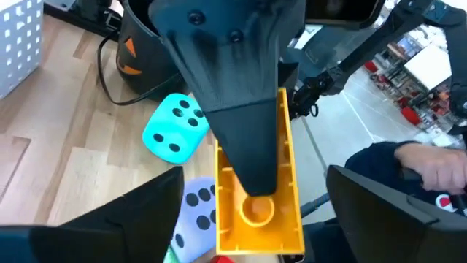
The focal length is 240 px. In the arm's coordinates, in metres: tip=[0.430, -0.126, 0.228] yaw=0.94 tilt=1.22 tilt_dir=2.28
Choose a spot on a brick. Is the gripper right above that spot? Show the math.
Brick: pixel (257, 197)
Spot straight below the gripper: (257, 174)
Offset right in the image ≈ -0.005 m
Offset up in the image ≈ -0.016 m
Image right, in the arm's axes = (cos(yaw), sin(yaw)) = (cos(0.94), sin(0.94)) = (0.590, 0.808)
Image up, in the arm's axes = (-sin(yaw), cos(yaw)) = (-0.808, 0.590)
Move = offset right * image right + offset up * image up = -0.005 * (0.590, 0.808) + (-0.016) * (-0.808, 0.590) = (0.010, -0.013) m
Target = tip + move = (0.430, -0.126) + (0.010, -0.013) = (0.440, -0.139) m
Distance to move = sqrt(0.010^2 + (-0.013)^2) = 0.016 m
Lined up (within 0.02 m)? 0.016 < 0.02, so yes
